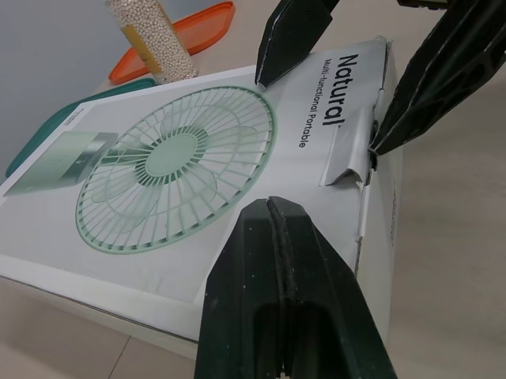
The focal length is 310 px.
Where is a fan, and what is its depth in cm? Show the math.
Position in the image: (185, 163)
Opposite edges: (84, 240), (266, 103)
Span in the image = √((266 − 84)² + (240 − 103)²) = 228 px
True span ≈ 10.8 cm
Distance from the camera = focal length × true span / span in the image = 310 × 10.8 / 228 = 14.7 cm
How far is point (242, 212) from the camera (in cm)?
9.5
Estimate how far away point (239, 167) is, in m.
0.133
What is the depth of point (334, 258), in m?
0.070
